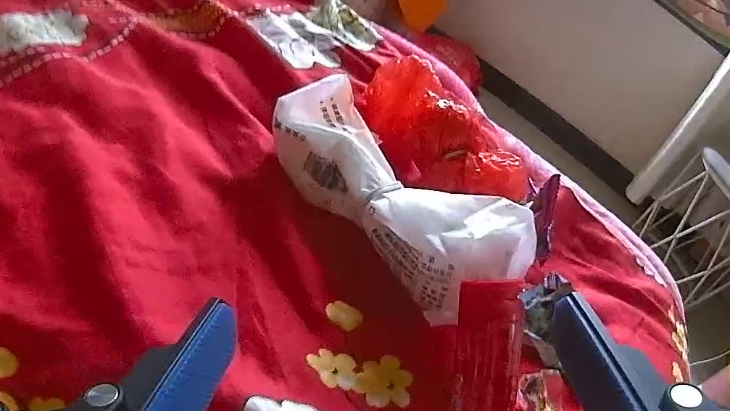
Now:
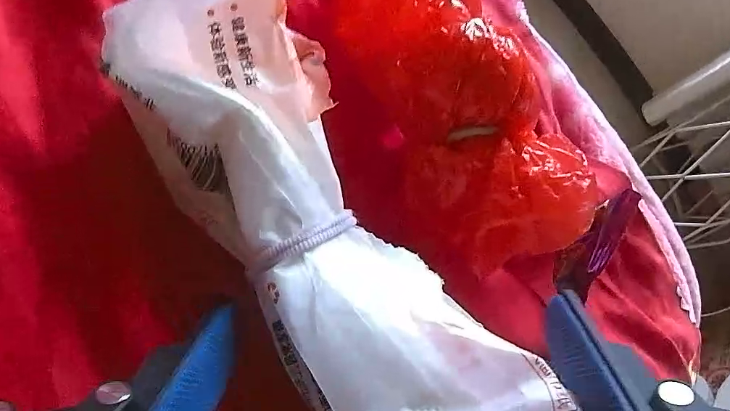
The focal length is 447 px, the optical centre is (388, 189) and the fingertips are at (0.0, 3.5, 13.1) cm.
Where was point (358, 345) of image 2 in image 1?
[415, 214]
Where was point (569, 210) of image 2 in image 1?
[509, 178]
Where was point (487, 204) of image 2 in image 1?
[466, 181]
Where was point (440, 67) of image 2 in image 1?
[430, 125]
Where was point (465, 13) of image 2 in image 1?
[437, 97]
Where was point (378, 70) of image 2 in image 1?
[400, 134]
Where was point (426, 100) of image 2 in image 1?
[426, 142]
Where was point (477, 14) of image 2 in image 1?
[443, 97]
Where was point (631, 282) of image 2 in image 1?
[593, 256]
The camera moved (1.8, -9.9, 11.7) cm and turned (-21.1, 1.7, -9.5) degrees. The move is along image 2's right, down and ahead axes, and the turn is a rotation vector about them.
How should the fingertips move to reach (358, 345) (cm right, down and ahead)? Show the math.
Same point in image 1: (415, 214)
Lens distortion: small
Corrected for the turn = (415, 214) rotated by (21.1, -1.7, 9.5) degrees = (412, 49)
Parallax in y = 49 - 345 = -296 px
Pixels from centre = 49 - 189 = -140 px
Depth = (focal length * move down - pixels from centre * move ahead) / parallax = (447 * (-9.9) - (-140) * 11.7) / (-296) = (-4425.3 - (-1638)) / (-296) = -2787.3 / (-296) = 9.4 cm
Right of the camera = (x - centre x) * depth / focal length = (358 - 388) * 9.4 / 447 = -0.6 cm
Down from the camera = (y - centre y) * depth / focal length = (345 - 189) * 9.4 / 447 = 3.3 cm
Offset = (right, down, depth) - fingertips = (-0.6, 3.3, 9.4) - (0.0, 3.5, 13.1) = (-0.6, -0.2, -3.7) cm
Between the fingers? maybe
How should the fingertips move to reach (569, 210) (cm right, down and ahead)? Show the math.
Same point in image 1: (509, 178)
Lens distortion: small
Corrected for the turn = (509, 178) rotated by (21.1, -1.7, 9.5) degrees = (517, 27)
Parallax in y = 27 - 210 = -183 px
Pixels from centre = 27 - 189 = -162 px
Depth = (focal length * move down - pixels from centre * move ahead) / parallax = (447 * (-9.9) - (-162) * 11.7) / (-183) = (-4425.3 - (-1895.4)) / (-183) = -2529.9 / (-183) = 13.8 cm
Right of the camera: about 5.9 cm
Down from the camera: about 0.7 cm
Offset = (right, down, depth) - fingertips = (5.9, 0.7, 13.8) - (0.0, 3.5, 13.1) = (5.9, -2.8, 0.7) cm
Between the fingers? no
